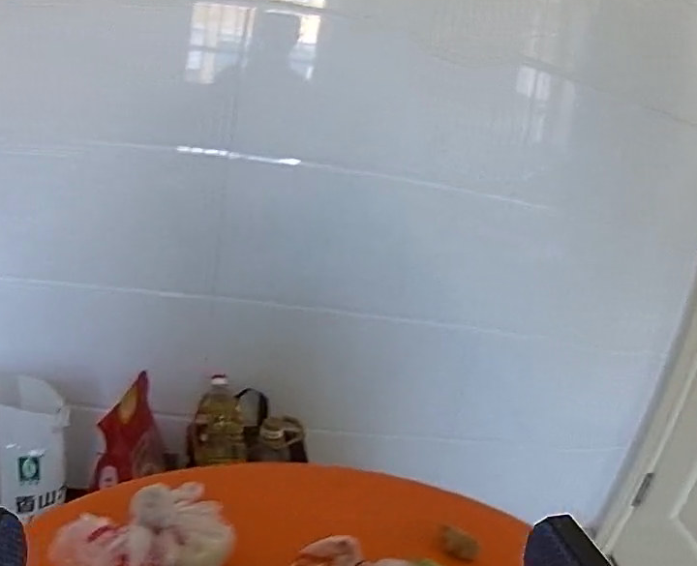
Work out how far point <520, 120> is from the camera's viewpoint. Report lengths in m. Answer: 1.364
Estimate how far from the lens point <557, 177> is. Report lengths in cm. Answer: 141.7
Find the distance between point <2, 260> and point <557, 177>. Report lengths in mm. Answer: 1354
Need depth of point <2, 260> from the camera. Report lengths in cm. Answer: 129.1
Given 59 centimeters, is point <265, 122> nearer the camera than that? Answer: no
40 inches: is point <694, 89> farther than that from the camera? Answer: yes
